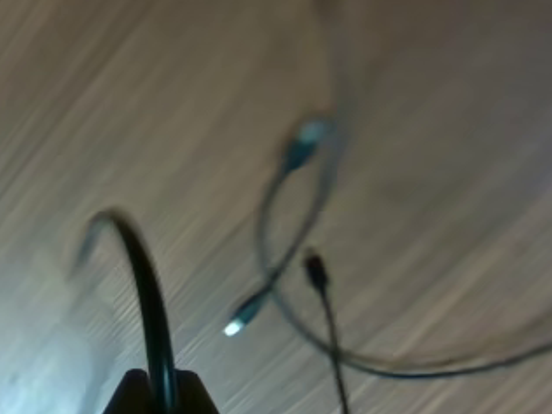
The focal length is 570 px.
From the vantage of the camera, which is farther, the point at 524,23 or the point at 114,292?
the point at 114,292

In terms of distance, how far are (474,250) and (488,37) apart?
0.119 metres

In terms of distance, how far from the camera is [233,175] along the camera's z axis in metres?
0.364

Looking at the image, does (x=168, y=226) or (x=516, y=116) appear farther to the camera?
(x=168, y=226)

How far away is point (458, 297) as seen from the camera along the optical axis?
0.348 m

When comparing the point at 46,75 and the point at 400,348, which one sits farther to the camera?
the point at 46,75

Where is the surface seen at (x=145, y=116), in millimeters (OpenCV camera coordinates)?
(-88, -61, 370)

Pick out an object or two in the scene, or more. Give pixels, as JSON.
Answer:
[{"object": "cables", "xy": [310, 138]}]

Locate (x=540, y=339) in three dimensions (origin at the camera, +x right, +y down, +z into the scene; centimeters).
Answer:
(14.1, 7.2, 34.4)

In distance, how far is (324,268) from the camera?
35.8 centimetres

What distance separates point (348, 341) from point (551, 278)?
114 mm

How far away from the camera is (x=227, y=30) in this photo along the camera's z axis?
1.180 feet

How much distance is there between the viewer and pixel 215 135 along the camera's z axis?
36.4cm

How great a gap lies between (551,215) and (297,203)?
5.31 inches

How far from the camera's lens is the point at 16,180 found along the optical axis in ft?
1.272

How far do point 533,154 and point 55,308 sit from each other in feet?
1.037

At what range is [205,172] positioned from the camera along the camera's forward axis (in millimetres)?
366

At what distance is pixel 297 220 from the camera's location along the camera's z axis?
359mm
